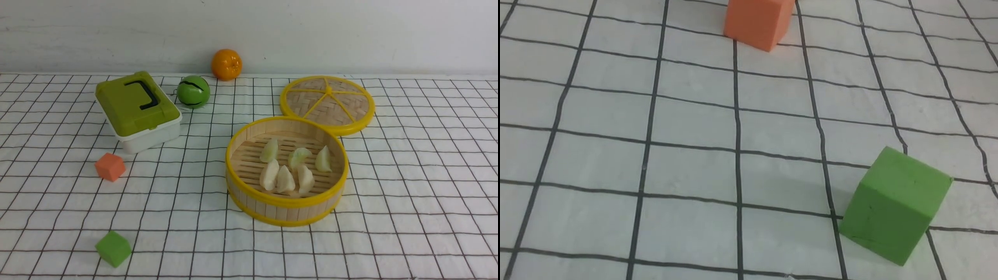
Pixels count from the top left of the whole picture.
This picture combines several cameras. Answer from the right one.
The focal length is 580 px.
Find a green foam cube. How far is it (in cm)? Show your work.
Pixel: (896, 203)
Opposite edges: (869, 249), (917, 160)
Apparent size = sqrt((917 - 869)^2 + (249 - 160)^2) = 101 px
Actual size ≈ 4.8 cm
Depth = focal length * actual size / apparent size = 580 * 4.8 / 101 = 27.6 cm
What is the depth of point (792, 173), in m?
0.31
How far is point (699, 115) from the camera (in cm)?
33.1
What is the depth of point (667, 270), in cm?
25.2
